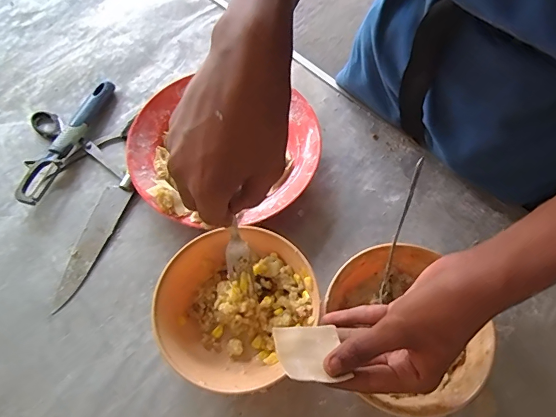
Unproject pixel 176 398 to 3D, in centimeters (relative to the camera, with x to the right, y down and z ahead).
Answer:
(-9.1, 17.1, 37.5)

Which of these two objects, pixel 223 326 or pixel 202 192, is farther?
pixel 223 326

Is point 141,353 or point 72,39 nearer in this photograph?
point 141,353

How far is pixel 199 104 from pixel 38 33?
46.0 cm

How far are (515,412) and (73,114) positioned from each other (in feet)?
1.873

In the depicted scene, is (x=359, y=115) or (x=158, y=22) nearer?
(x=359, y=115)

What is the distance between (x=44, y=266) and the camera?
431 millimetres

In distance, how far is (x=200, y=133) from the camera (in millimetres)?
261

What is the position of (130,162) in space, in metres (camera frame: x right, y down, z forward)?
(-0.160, -0.050, 0.453)

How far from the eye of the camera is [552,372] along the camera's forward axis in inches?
15.27

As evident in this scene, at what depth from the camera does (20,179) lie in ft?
1.561

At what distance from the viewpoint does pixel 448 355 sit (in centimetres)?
28.9

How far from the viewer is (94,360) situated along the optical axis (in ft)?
1.278

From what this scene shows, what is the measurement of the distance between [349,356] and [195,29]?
495mm

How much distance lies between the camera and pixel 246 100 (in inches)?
10.02

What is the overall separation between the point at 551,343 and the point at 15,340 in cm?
51.2

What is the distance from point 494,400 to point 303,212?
0.254 metres

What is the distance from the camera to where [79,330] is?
15.80 inches

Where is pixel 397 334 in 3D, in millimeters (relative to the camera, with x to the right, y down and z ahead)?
(82, 87, 286)

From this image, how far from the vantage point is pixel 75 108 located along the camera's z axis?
20.68 inches

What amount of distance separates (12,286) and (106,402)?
0.157 meters

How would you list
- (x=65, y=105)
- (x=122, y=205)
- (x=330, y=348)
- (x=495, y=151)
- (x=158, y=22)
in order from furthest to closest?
(x=158, y=22) > (x=65, y=105) > (x=122, y=205) > (x=495, y=151) > (x=330, y=348)

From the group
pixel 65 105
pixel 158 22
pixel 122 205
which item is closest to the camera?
pixel 122 205
